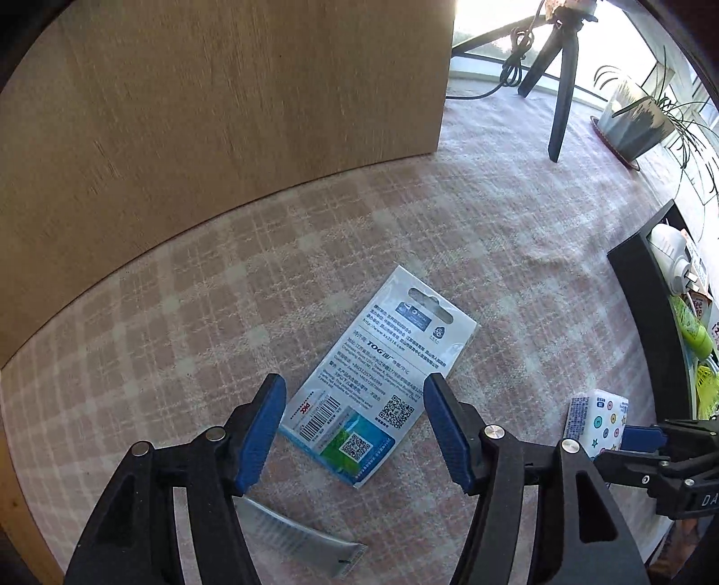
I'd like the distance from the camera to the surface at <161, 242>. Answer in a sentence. The distance from the camera to the surface at <161, 242> is 136 millimetres.
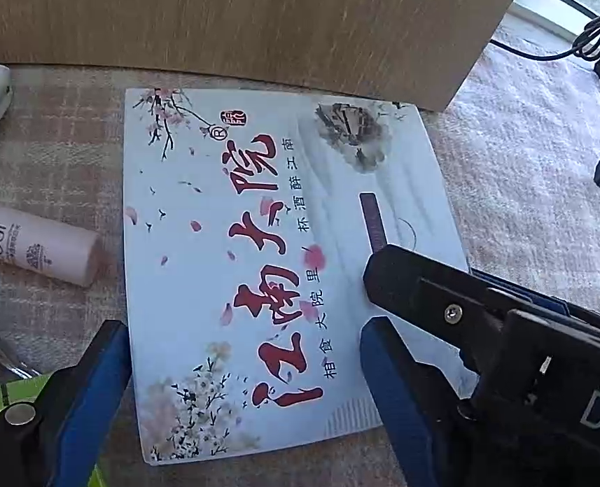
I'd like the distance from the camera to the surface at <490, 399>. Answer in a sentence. The distance from the camera to the surface at <490, 399> is 75 millimetres.
